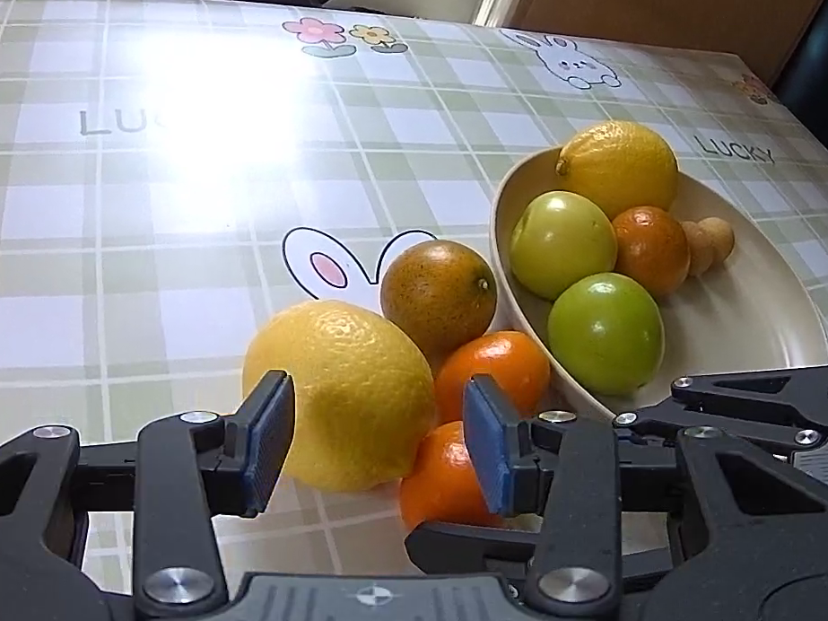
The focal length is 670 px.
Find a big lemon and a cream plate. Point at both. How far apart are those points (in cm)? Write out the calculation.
Big lemon: at (341, 396), depth: about 17.7 cm
Cream plate: at (758, 333), depth: about 30.5 cm
Offset in the image plane: about 20.8 cm
Depth offset = 30.5 - 17.7 = 12.8 cm
Distance = sqrt(offset in the image plane^2 + depth offset^2) = sqrt(20.8^2 + 12.8^2) = 24.4 cm
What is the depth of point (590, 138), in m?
0.31
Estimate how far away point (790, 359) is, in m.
0.29
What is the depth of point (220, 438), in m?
0.10
